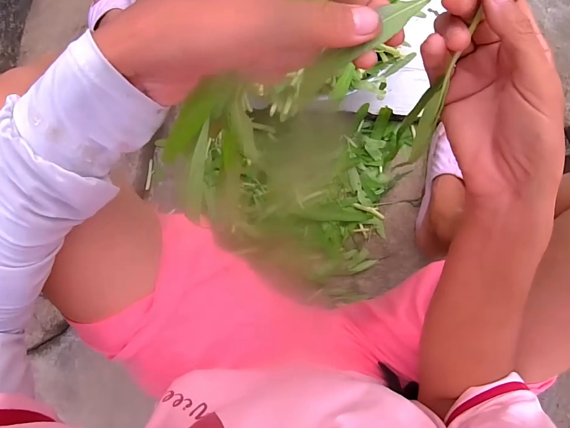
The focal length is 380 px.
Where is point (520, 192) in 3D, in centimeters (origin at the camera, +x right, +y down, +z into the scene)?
(12.1, -1.1, 16.7)

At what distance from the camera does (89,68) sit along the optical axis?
0.129m

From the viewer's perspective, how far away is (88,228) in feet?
0.872

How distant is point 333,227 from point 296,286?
116 mm

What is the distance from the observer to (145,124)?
0.573 feet

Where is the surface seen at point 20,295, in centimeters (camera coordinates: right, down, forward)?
(-15.0, 4.5, 17.3)

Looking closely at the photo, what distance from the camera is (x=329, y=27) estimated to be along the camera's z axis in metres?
0.146

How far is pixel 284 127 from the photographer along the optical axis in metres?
0.623

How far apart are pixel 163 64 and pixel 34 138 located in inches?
2.60

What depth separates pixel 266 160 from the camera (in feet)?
2.056

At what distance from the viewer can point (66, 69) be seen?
0.128 metres

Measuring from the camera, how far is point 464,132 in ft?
0.616

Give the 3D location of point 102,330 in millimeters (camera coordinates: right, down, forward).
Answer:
(-153, 97, 281)

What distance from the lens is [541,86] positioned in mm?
137
